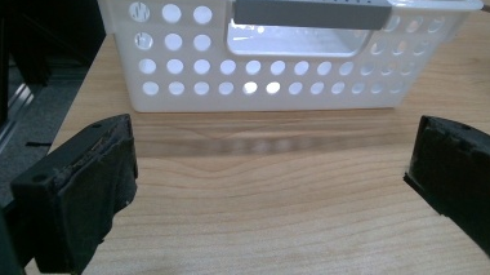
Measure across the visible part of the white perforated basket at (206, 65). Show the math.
Physical span: about 19.4 cm
Edges: (115, 38), (450, 38)
Apparent span = 450 - 115 = 335 px
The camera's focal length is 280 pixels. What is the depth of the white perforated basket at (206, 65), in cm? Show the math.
Depth = focal length * physical span / apparent span = 280 * 19.4 / 335 = 16.2 cm
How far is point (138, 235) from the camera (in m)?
0.122
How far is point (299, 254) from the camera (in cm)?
12.4
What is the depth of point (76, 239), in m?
0.062
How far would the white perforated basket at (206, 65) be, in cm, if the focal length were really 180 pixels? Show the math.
Depth = focal length * physical span / apparent span = 180 * 19.4 / 335 = 10.4 cm
